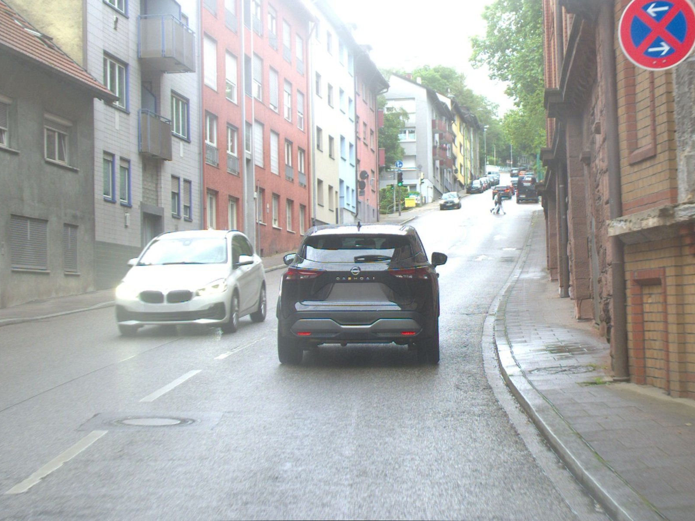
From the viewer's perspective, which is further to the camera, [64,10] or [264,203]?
[264,203]

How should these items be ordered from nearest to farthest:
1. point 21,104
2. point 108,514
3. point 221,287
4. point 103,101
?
point 108,514
point 221,287
point 21,104
point 103,101

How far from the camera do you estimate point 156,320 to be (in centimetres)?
2242

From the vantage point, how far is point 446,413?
12777 mm

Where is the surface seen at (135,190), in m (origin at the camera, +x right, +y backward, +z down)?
(-6.01, -42.18, -1.98)

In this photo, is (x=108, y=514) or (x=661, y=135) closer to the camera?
(x=108, y=514)

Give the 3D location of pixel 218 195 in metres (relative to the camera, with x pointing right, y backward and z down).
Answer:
(-4.46, -51.42, -2.24)

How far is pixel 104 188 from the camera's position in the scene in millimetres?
38677

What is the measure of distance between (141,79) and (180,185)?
196 inches

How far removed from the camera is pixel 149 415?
41.0ft

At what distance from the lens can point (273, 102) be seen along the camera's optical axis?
61.9 metres

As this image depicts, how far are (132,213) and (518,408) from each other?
2953 centimetres

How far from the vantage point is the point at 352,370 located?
52.3 feet

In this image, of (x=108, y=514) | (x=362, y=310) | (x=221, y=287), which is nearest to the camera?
(x=108, y=514)

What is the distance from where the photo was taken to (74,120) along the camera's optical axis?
3690 cm

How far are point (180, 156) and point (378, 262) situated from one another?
30976 millimetres

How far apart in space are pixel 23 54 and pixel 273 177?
30.0m

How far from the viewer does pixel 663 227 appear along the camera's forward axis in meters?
12.0

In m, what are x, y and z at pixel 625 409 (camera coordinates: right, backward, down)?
(2.21, -11.86, 1.17)

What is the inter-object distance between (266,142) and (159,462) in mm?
50496

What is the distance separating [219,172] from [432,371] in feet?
120

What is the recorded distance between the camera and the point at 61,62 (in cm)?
3433

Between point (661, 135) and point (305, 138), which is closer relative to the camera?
point (661, 135)
